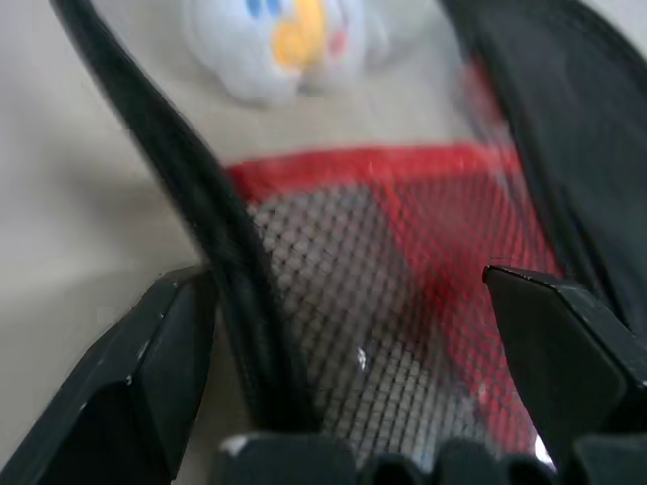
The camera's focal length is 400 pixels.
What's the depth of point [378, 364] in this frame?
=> Close to 10.3 cm.
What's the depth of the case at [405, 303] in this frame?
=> Close to 11.3 cm.
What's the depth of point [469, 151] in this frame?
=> Close to 15.8 cm.
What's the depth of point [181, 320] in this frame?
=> Close to 7.3 cm.
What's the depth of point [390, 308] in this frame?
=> Close to 11.0 cm.
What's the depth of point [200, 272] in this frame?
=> Close to 8.2 cm.
